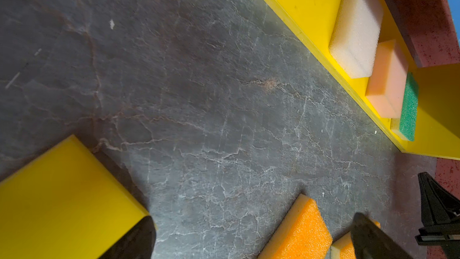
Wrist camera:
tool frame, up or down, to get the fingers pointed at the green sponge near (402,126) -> The gripper should go down.
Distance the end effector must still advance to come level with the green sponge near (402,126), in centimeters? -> Approximately 26.2 centimeters.
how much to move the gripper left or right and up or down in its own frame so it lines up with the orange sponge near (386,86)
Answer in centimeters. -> Shift 20.4 centimeters right and 2.3 centimeters down.
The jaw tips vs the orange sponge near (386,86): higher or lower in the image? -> The jaw tips are lower in the image.
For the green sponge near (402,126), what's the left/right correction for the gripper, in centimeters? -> It's 28.0 centimeters right.
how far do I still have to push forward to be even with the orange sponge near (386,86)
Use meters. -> Roughly 0.228 meters ahead of the tips.
